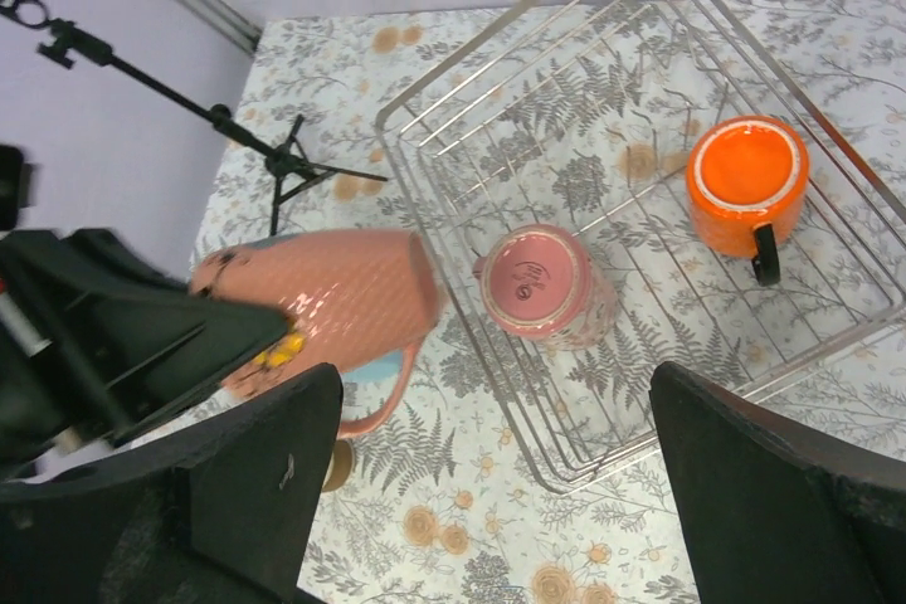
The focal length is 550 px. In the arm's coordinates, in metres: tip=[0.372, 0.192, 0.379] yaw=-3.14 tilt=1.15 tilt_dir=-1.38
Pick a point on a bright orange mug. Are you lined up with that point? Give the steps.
Bright orange mug: at (746, 169)
Spot straight below the gripper: (665, 418)
Error right in the image ≈ 0.082 m
Error up in the image ≈ 0.171 m
Image right, in the arm's axes = (cos(yaw), sin(yaw)) = (cos(-3.14), sin(-3.14)) = (-1.000, -0.002)
Image up, in the arm's axes = (-sin(yaw), cos(yaw)) = (0.002, -1.000)
Move = error right × image right + error up × image up = 0.082 × (-1.000, -0.002) + 0.171 × (0.002, -1.000) = (-0.082, -0.171) m
New position = tip + move = (0.372, 0.192) + (-0.082, -0.171) = (0.290, 0.021) m
Length of the move = √((-0.082)² + (-0.171)²) = 0.190 m
Lined up (within 0.02 m)? 0.190 ≥ 0.02, so no
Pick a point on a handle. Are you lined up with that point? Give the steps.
Handle: at (765, 261)
Spot straight below the gripper: (665, 418)
Error right in the image ≈ 0.089 m
Error up in the image ≈ 0.109 m
Image right, in the arm's axes = (cos(yaw), sin(yaw)) = (cos(-3.14), sin(-3.14)) = (-1.000, -0.002)
Image up, in the arm's axes = (-sin(yaw), cos(yaw)) = (0.002, -1.000)
Move = error right × image right + error up × image up = 0.089 × (-1.000, -0.002) + 0.109 × (0.002, -1.000) = (-0.089, -0.109) m
New position = tip + move = (0.372, 0.192) + (-0.089, -0.109) = (0.283, 0.083) m
Length of the move = √((-0.089)² + (-0.109)²) = 0.141 m
Lined up (within 0.02 m)? 0.141 ≥ 0.02, so no
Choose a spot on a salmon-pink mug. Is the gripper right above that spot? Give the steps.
Salmon-pink mug: at (546, 290)
Spot straight below the gripper: (665, 418)
Error right in the image ≈ -0.061 m
Error up in the image ≈ 0.089 m
Image right, in the arm's axes = (cos(yaw), sin(yaw)) = (cos(-3.14), sin(-3.14)) = (-1.000, -0.002)
Image up, in the arm's axes = (-sin(yaw), cos(yaw)) = (0.002, -1.000)
Move = error right × image right + error up × image up = -0.061 × (-1.000, -0.002) + 0.089 × (0.002, -1.000) = (0.061, -0.089) m
New position = tip + move = (0.372, 0.192) + (0.061, -0.089) = (0.433, 0.103) m
Length of the move = √(0.061² + (-0.089)²) = 0.108 m
Lined up (within 0.02 m)? 0.108 ≥ 0.02, so no
